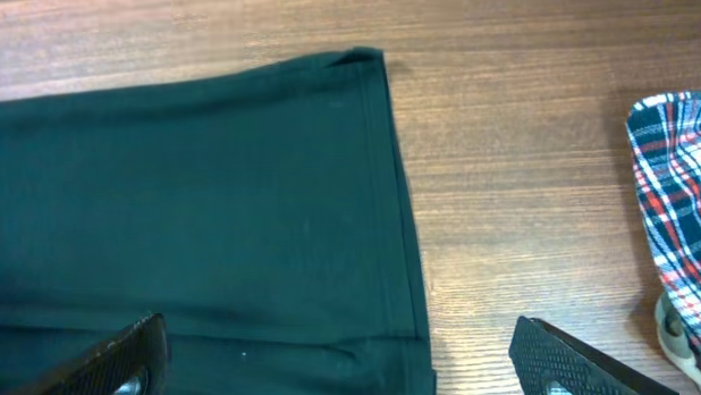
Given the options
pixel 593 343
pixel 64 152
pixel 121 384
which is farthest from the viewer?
pixel 64 152

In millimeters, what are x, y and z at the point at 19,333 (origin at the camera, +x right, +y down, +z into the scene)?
(-254, 104, 280)

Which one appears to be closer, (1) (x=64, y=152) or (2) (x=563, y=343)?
(2) (x=563, y=343)

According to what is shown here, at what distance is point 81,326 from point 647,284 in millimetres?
420

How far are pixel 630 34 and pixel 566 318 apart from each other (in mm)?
240

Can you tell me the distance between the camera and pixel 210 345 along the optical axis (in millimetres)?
270

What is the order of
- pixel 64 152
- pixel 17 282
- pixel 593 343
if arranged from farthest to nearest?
pixel 64 152
pixel 17 282
pixel 593 343

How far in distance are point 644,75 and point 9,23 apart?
0.570 metres

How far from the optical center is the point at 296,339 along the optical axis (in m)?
0.267

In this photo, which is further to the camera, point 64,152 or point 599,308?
point 64,152

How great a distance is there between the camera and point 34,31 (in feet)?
1.131

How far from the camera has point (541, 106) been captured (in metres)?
0.296

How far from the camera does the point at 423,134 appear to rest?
11.69 inches

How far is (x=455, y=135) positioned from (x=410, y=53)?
8.2 centimetres

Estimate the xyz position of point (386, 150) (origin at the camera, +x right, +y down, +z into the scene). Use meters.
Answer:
(0.029, -0.038, 0.296)

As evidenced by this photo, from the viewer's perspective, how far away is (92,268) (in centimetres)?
28.8

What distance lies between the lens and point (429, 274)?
272 mm

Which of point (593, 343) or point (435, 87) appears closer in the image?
point (593, 343)

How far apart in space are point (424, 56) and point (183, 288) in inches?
10.70

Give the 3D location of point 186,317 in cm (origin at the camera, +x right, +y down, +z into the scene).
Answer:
(-12.4, 9.0, 27.6)

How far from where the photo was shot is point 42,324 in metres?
0.280

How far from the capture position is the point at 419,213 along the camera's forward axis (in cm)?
28.3

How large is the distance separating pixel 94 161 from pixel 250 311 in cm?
18.7
